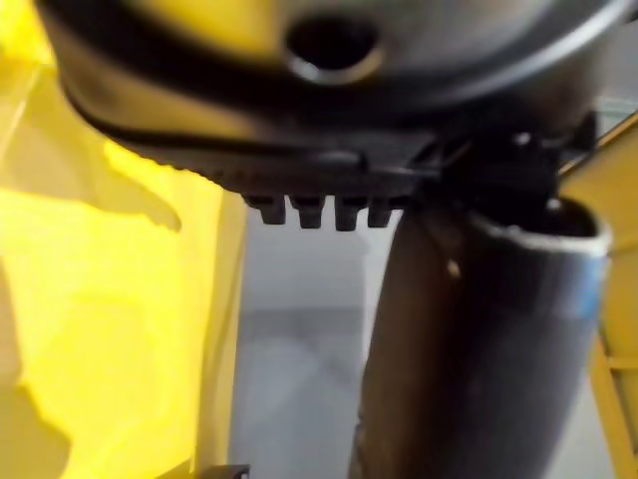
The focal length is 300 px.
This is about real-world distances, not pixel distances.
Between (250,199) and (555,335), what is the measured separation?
75 millimetres

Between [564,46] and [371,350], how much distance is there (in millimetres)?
69

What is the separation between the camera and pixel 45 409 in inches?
4.12

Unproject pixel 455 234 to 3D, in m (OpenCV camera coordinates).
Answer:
(0.021, -0.004, 0.051)

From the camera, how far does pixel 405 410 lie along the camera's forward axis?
0.07 meters

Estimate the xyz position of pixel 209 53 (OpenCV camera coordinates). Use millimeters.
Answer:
(-17, -29, 43)

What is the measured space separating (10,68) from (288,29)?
0.13 meters

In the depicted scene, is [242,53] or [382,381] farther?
[382,381]

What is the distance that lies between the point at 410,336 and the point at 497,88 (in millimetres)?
47

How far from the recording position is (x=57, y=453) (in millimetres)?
108

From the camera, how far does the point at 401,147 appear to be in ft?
0.17

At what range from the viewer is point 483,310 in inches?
1.94

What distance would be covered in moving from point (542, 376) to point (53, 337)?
5.99 inches

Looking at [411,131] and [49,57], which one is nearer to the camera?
[411,131]

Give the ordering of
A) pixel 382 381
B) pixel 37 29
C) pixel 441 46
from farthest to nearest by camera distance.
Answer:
pixel 37 29 → pixel 382 381 → pixel 441 46

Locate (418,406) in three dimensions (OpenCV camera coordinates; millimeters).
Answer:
(18, 31, 62)

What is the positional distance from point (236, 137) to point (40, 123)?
0.371 ft

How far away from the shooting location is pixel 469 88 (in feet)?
0.14

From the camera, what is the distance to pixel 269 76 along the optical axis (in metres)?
0.04

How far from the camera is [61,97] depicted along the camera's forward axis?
11.7 cm

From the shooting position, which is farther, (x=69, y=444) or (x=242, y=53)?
(x=69, y=444)

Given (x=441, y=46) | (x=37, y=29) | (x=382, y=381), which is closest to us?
(x=441, y=46)

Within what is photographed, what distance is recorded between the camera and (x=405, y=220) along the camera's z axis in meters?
0.07
